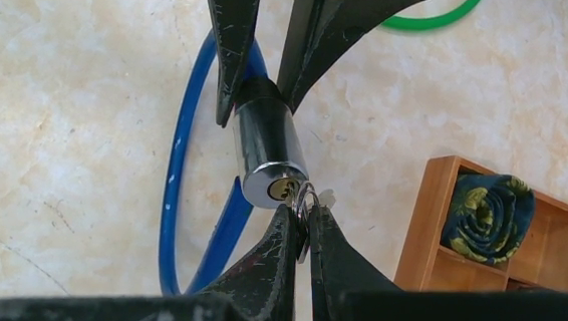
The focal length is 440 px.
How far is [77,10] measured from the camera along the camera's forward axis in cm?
36.9

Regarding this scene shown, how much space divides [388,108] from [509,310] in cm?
41.4

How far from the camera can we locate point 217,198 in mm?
384

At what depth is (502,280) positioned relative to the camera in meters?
0.40

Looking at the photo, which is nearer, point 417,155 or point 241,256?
point 241,256

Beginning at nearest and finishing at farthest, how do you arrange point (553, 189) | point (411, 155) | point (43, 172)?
point (43, 172) < point (411, 155) < point (553, 189)

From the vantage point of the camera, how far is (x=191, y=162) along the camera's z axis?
15.01 inches

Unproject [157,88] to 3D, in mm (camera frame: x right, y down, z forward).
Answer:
(-107, -61, 379)

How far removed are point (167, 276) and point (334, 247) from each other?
0.28 metres

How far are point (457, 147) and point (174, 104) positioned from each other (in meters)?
0.29

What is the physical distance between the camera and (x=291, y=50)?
7.56 inches

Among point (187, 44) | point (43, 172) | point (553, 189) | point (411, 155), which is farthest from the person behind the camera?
point (553, 189)

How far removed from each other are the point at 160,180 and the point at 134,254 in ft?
0.21

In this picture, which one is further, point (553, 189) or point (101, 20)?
point (553, 189)

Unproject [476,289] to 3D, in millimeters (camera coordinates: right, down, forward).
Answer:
(202, 136, 440)

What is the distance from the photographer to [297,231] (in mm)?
123

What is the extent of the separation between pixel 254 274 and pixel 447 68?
0.42 m

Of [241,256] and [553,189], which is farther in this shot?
[553,189]

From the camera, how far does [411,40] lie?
1.456ft

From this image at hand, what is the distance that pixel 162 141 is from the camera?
37.7 centimetres

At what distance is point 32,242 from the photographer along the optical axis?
0.35m

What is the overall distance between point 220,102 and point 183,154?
0.19m

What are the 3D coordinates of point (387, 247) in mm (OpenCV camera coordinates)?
(102, 85, 419)
